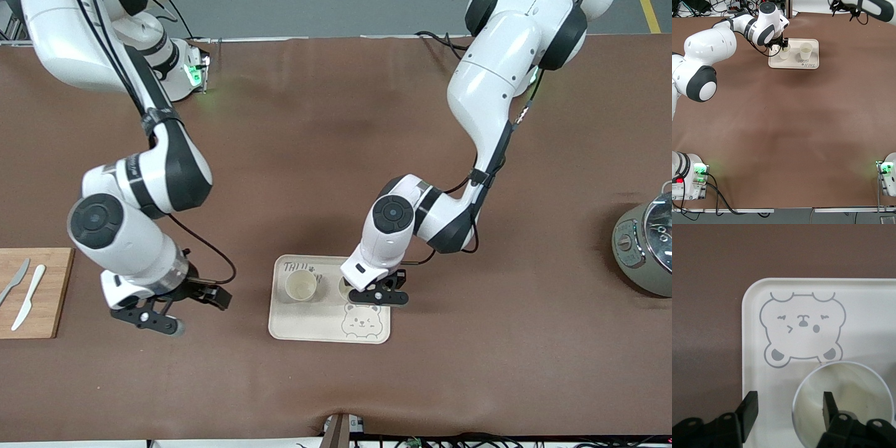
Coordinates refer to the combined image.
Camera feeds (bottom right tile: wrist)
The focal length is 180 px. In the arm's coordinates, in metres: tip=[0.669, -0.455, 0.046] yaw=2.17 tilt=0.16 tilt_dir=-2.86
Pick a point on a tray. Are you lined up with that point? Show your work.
Tray: pixel (745, 345)
Where the gripper would land: (790, 406)
Error right in the picture ≈ -0.051 m
Error up in the picture ≈ 0.058 m
Picture right, in the arm's axes = (cos(yaw), sin(yaw)) = (cos(2.17), sin(2.17)) = (-0.564, 0.826)
Picture up, in the arm's axes = (-sin(yaw), cos(yaw)) = (-0.826, -0.564)
Move = error right × picture right + error up × picture up = -0.051 × (-0.564, 0.826) + 0.058 × (-0.826, -0.564) = (-0.019, -0.075) m
Goal = tip + move = (0.669, -0.455) + (-0.019, -0.075) = (0.650, -0.530) m
Length of the move = √((-0.019)² + (-0.075)²) = 0.077 m
Lined up (within 0.02 m)? 0.077 ≥ 0.02, so no
